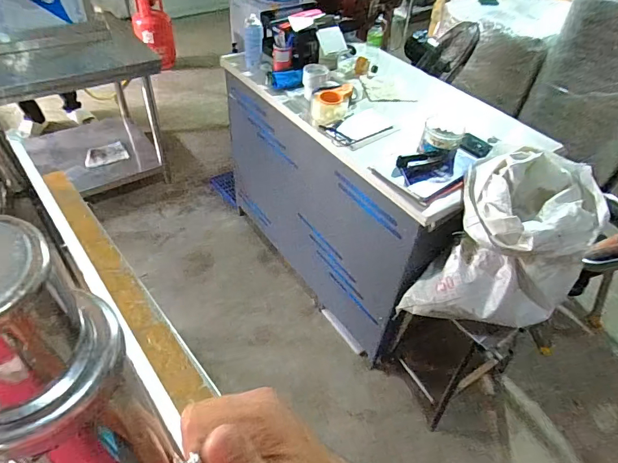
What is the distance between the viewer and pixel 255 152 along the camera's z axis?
1734 millimetres

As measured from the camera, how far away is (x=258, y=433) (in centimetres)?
23.2

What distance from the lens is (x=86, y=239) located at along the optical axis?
1011 mm

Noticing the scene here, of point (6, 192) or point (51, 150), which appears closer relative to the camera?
point (6, 192)

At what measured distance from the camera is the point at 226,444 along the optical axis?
20.9 cm

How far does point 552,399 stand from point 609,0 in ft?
6.109

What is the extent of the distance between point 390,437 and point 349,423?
0.152m

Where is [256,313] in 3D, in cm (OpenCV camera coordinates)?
(-23.7, 37.1, 183.0)

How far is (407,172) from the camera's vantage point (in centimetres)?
109.9

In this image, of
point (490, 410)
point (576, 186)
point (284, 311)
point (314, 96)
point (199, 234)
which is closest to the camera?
point (576, 186)

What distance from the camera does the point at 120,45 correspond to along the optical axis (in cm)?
203.1

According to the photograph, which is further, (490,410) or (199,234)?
(199,234)

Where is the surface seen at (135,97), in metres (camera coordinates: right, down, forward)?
(-1.110, -0.853, 2.574)

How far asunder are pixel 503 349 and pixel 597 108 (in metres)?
1.633

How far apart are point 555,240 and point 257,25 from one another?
47.00 inches

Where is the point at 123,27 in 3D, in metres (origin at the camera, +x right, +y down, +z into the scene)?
(-0.921, -1.013, 1.999)

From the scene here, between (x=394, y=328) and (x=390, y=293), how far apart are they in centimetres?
26.5

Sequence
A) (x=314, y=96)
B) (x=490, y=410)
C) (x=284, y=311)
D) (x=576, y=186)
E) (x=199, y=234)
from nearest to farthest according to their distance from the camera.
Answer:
1. (x=576, y=186)
2. (x=314, y=96)
3. (x=490, y=410)
4. (x=284, y=311)
5. (x=199, y=234)

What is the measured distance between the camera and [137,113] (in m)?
2.609

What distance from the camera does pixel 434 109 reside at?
148.9cm

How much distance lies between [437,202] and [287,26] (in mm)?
957

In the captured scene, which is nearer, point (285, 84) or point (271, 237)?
point (285, 84)

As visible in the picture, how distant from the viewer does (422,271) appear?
1241mm
